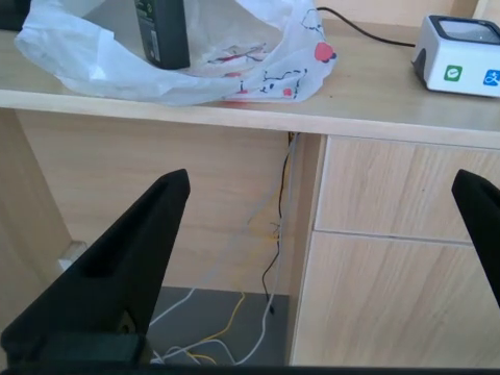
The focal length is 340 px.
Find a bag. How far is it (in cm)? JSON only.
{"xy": [268, 64], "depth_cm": 35.6}
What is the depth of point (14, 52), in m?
0.426
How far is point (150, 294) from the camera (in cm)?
9.7
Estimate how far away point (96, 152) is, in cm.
92.4
